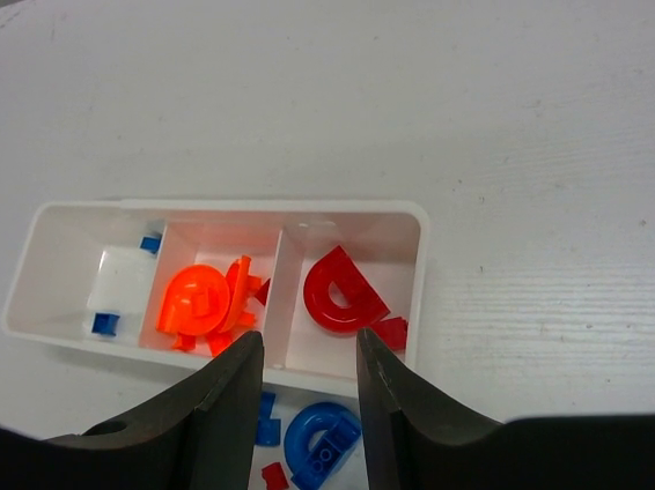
The white oblong plastic tray at x=85, y=266 is the target. Which way does the small blue brick at x=270, y=428 have to move in the image to reach it, right or left? -> Left
Should the white oblong plastic tray at x=85, y=266 go down or up in the frame in order to reach the small blue brick at x=270, y=428? -> Down
Quick check: if the gripper pushes 12 in straight ahead, do the fingertips stop short of the white oblong plastic tray at x=85, y=266? (Y/N) -> N
